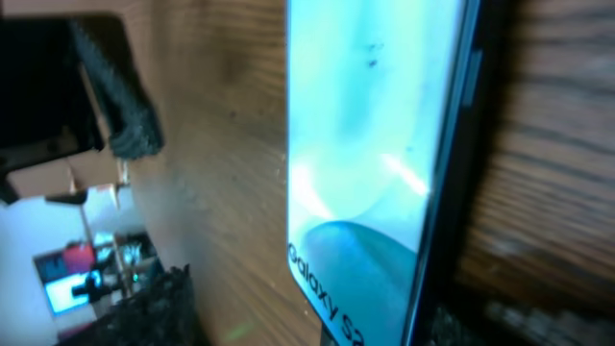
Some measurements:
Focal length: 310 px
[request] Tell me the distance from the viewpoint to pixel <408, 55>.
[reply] about 71 mm
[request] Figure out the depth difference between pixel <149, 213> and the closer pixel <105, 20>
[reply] about 395 mm
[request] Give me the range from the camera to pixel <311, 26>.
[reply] about 95 mm
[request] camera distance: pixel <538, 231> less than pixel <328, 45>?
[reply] yes
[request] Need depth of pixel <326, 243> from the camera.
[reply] about 109 mm
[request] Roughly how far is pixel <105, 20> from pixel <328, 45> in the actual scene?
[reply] about 96 mm
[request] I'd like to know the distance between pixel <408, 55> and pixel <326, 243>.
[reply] about 66 mm
